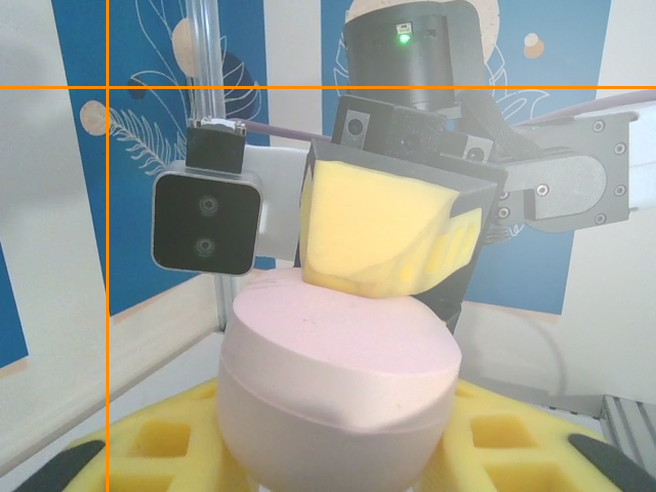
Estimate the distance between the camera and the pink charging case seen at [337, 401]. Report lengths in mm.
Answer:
roughly 57 mm
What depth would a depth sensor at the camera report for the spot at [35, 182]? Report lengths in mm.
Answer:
roughly 528 mm
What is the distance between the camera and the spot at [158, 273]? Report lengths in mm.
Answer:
roughly 737 mm
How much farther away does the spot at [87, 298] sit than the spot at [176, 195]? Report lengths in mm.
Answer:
roughly 458 mm
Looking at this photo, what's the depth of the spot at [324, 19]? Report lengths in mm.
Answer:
roughly 681 mm
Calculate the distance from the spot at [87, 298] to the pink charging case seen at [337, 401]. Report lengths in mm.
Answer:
roughly 671 mm
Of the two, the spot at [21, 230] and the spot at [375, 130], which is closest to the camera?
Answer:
the spot at [375, 130]
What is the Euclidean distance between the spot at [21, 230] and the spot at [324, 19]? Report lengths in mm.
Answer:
roughly 559 mm
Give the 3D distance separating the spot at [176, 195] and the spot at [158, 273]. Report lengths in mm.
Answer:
roughly 640 mm
